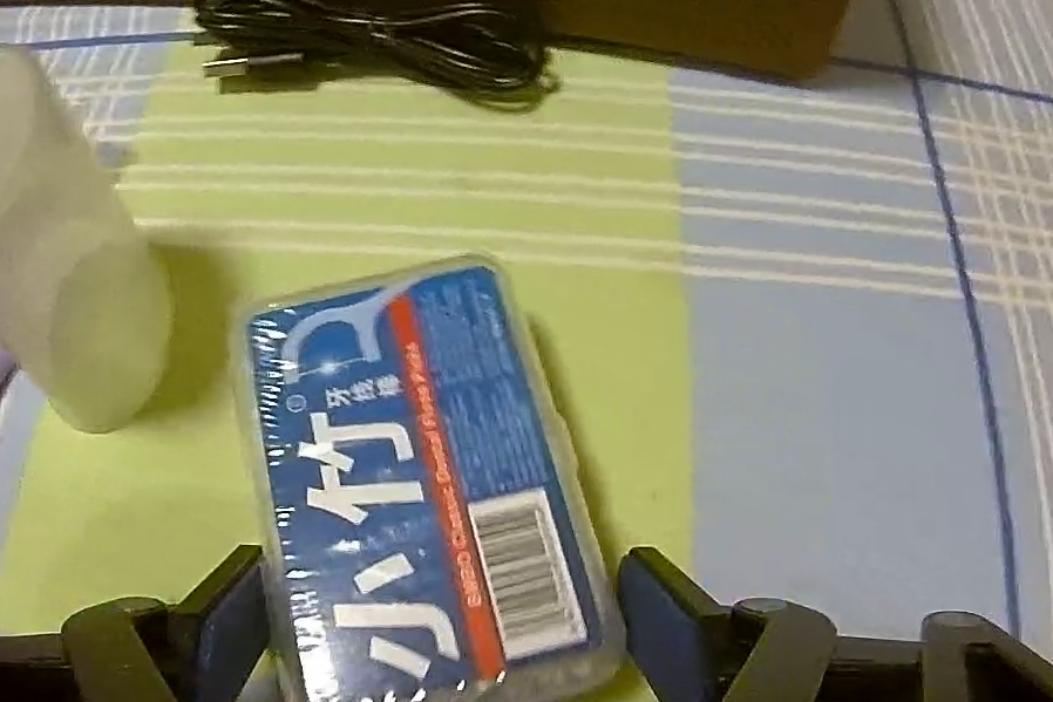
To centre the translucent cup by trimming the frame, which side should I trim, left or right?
right
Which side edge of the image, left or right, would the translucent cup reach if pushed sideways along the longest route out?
right
